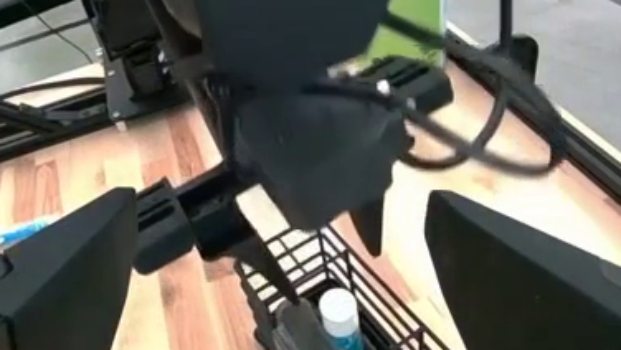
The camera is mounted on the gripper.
Q1. How much higher or lower than the tool line is the caddy seen at x=339, y=332, as seen by the wrist camera in cm? Count up as positive.
A1. -18.2

Q2. I need to line up with the caddy seen at x=339, y=332. How far sideways in cm? Count right as positive.
A2. +5.5

Q3. Please estimate how far the caddy seen at x=339, y=332 lies ahead of the gripper tips along its pointing axis. Give it in cm.
A3. 16.6

